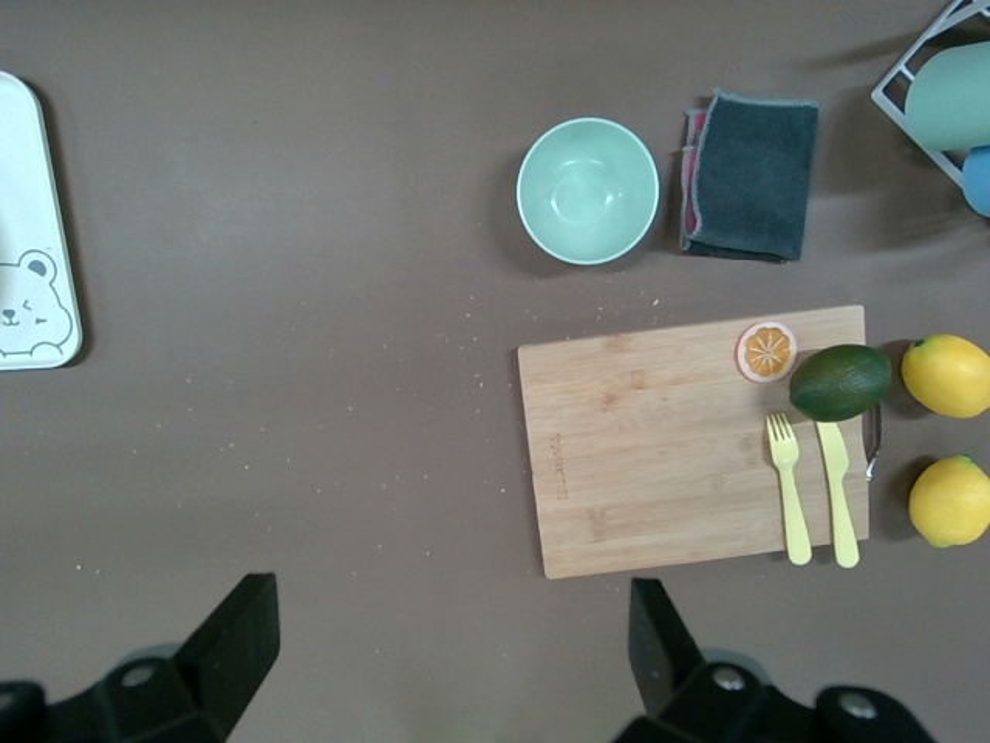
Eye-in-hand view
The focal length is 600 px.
**Question:** The gripper's maximum opening is 26 cm. Is the blue bowl near [590, 181] too wide to go between the fingers? Write 1 for yes and 0 for no.
**Answer:** 0

**Question:** If the blue bowl near [590, 181] had to go to where the cutting board near [655, 472] is, what would the move be in the camera's left/right, up/down and forward/back directions? (Unit: cm)
**Answer:** Right 7.1 cm, down 26.9 cm, forward 4.7 cm.

